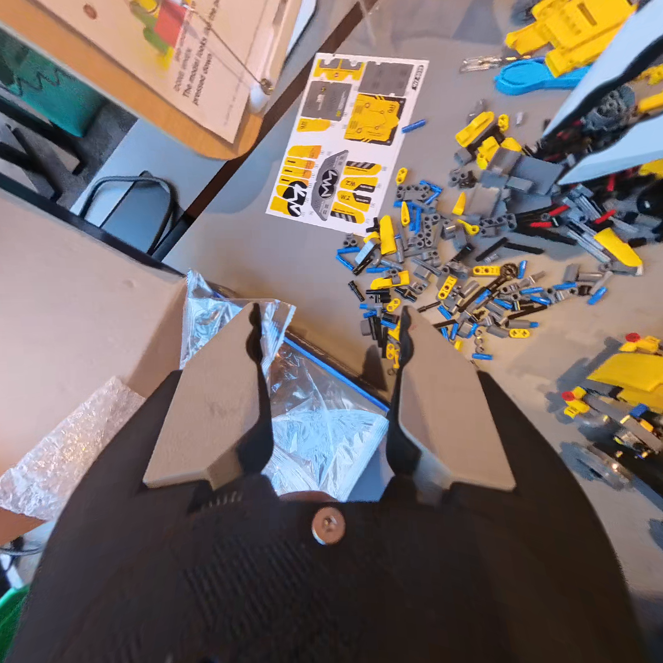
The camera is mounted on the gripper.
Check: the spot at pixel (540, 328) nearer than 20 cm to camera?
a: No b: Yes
a
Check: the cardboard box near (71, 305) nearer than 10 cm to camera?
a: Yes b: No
b
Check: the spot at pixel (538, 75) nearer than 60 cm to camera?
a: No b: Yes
b
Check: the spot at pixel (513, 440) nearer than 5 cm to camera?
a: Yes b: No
b
